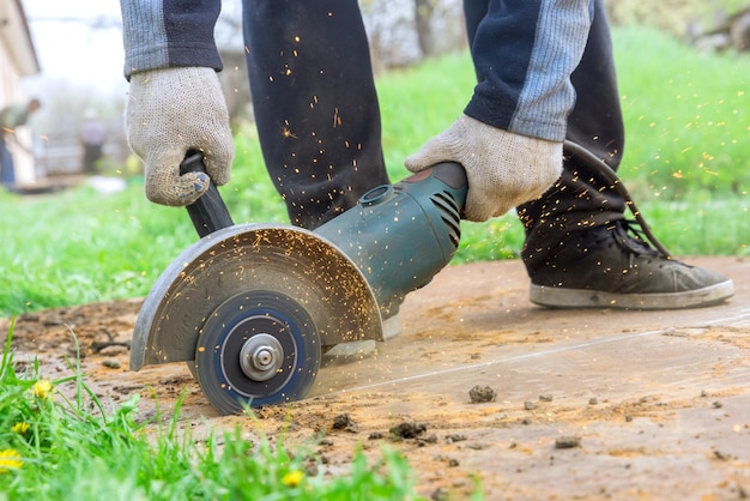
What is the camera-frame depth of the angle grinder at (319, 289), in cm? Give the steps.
Edge pixels: (153, 285), (453, 257)
Physical size across the line of sight ≈ 28.8 cm
Apparent size = √((453 - 153)² + (285 - 257)²) = 301 px
Focal length ≈ 2690 px
Distance from the camera = focal length × physical size / apparent size = 2690 × 28.8 / 301 = 257.4 cm
